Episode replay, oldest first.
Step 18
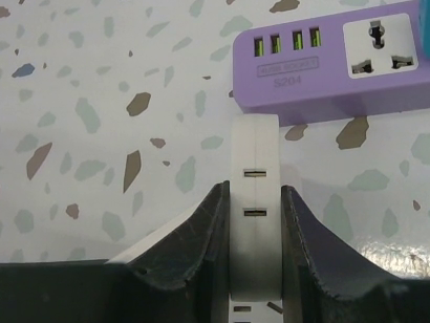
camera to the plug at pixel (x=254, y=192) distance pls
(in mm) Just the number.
128
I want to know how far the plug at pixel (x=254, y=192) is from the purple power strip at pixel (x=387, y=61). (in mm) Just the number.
115
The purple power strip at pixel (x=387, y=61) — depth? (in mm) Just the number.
194
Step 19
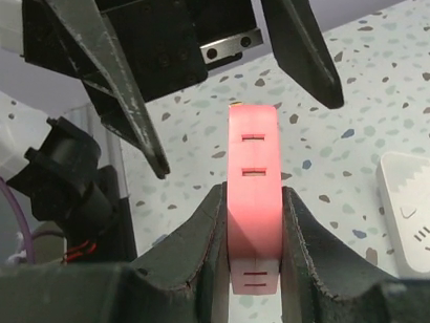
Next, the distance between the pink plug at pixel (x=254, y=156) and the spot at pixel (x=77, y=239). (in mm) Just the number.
432
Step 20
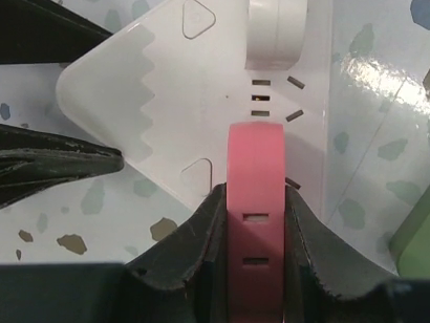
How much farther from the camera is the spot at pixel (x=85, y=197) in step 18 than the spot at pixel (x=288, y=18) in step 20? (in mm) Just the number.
157
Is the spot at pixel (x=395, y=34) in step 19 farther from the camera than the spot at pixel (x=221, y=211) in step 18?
Yes
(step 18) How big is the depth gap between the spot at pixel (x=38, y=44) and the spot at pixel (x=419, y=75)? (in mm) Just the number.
142
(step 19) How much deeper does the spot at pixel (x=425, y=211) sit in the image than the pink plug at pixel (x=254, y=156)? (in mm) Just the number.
253
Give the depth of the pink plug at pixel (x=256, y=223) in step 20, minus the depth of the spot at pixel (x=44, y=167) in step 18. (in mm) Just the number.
-174
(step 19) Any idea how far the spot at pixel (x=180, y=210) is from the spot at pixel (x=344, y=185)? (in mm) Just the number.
204
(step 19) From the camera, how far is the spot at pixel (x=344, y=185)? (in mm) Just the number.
476
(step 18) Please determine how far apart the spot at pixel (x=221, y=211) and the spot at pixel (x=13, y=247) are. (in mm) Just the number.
208
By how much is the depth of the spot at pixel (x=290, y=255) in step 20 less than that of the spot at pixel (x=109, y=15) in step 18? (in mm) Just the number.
227
